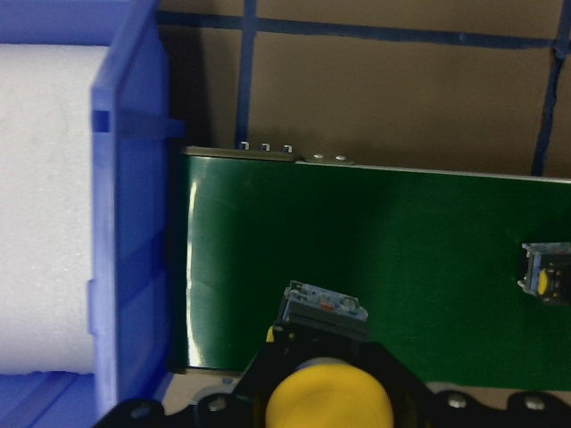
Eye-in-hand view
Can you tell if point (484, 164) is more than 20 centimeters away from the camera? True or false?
true
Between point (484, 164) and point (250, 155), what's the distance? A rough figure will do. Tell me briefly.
The direct distance between point (484, 164) and point (250, 155) works out to 20 centimeters.
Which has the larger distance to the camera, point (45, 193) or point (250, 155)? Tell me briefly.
Ranking point (45, 193) and point (250, 155) by depth, the farther comes out as point (45, 193).
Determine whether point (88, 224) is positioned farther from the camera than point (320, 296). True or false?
true
